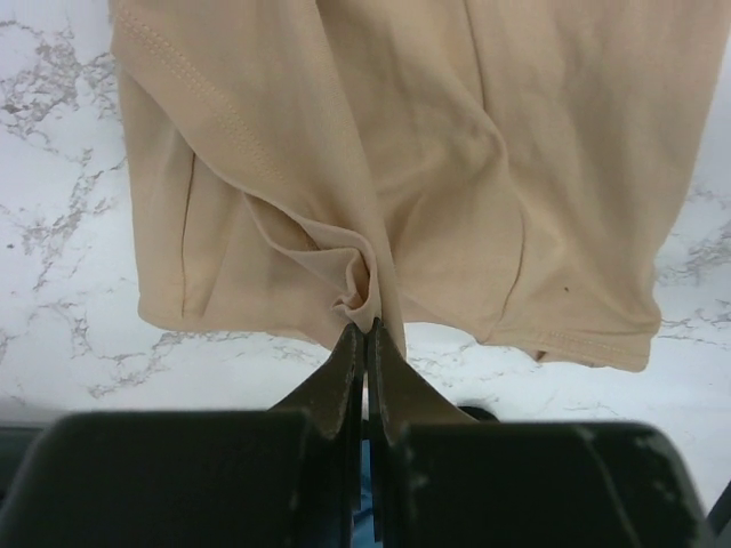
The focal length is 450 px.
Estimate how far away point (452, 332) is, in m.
0.274
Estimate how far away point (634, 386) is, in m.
0.282
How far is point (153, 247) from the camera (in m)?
0.216
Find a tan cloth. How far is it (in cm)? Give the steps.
Pixel: (471, 166)
Edges: (131, 184), (687, 184)
Apparent size = 687 - 131 = 556 px
Physical size ≈ 25.5 cm
Distance = focal length * physical size / apparent size = 450 * 25.5 / 556 = 20.6 cm
